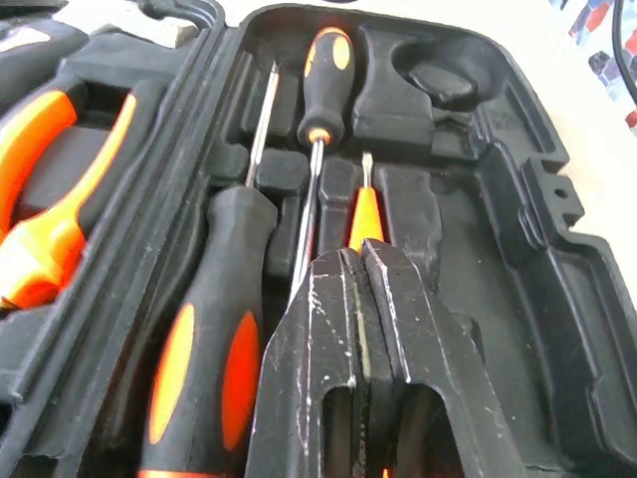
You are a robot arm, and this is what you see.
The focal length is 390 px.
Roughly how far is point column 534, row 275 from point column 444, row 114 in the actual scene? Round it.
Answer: The distance is about 8 cm.
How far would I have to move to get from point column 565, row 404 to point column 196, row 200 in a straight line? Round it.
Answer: They're about 12 cm apart.
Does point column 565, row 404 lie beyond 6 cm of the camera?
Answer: yes
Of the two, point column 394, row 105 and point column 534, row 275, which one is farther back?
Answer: Point column 394, row 105 is the more distant one.
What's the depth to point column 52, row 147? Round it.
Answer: It's roughly 14 cm from the lens.
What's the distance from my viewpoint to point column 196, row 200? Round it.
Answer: Roughly 13 cm.
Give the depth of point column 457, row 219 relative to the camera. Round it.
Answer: Its depth is about 15 cm.
